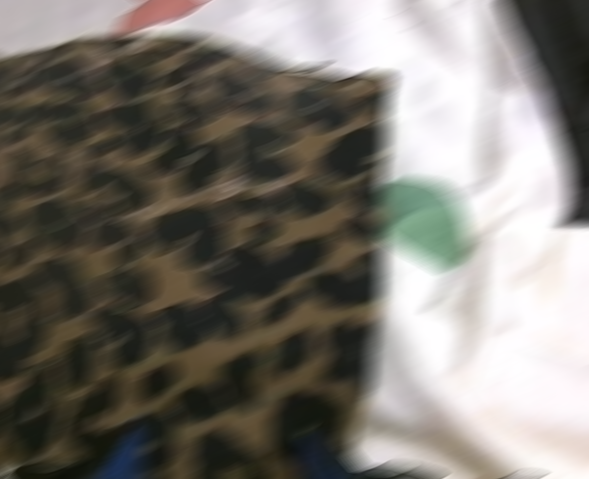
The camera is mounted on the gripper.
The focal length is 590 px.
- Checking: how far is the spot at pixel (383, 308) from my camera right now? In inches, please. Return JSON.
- {"estimate_in": 7.7}
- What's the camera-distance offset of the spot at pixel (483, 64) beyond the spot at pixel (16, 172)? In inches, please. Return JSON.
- {"estimate_in": 2.5}
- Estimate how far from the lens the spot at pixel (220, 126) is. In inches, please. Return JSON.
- {"estimate_in": 9.0}
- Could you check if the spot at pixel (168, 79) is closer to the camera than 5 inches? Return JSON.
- {"estimate": false}
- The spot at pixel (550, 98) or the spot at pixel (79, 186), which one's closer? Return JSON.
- {"estimate": "spot at pixel (79, 186)"}
